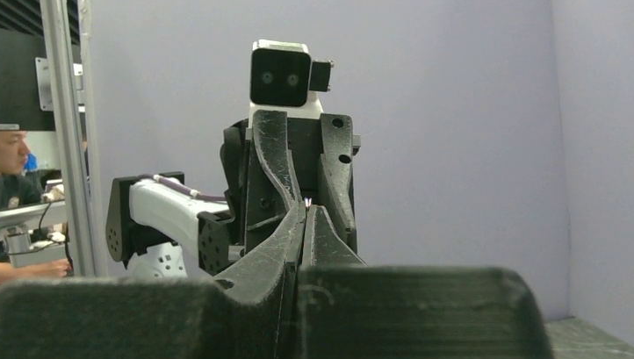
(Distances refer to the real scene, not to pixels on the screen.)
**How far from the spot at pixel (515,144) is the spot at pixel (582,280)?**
33.7 cm

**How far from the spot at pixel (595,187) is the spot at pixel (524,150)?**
15.5 cm

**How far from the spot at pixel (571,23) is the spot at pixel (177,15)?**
81.8 cm

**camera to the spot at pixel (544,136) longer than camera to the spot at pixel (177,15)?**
yes

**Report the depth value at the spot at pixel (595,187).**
77.6 cm

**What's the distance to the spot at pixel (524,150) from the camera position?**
83.6 cm

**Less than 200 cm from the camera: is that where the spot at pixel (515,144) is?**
yes

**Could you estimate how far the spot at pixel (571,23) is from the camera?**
78.7 cm

